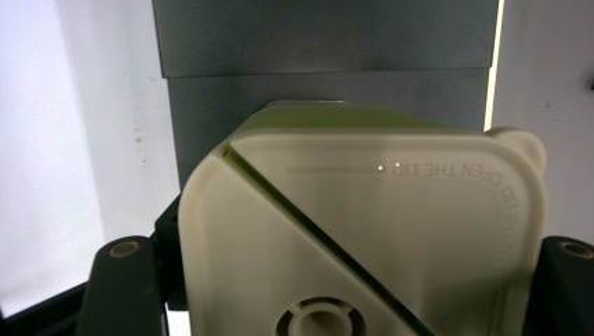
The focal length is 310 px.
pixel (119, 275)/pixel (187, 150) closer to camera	pixel (119, 275)
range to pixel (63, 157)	30.3 centimetres
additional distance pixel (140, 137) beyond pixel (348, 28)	13.7 centimetres
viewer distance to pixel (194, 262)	6.7 centimetres
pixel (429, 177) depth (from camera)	6.2 centimetres
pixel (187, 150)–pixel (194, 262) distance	12.3 centimetres
